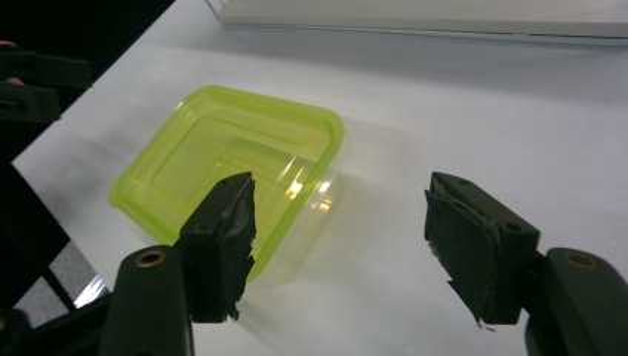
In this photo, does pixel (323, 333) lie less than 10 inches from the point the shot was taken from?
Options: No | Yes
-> Yes
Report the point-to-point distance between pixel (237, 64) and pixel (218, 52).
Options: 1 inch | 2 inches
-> 2 inches
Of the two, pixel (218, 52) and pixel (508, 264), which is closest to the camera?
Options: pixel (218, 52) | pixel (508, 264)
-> pixel (508, 264)
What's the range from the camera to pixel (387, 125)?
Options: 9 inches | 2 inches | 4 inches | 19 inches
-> 9 inches
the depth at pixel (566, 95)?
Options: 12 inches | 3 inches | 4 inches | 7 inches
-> 7 inches
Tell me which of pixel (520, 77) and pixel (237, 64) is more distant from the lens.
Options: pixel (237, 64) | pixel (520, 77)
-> pixel (237, 64)
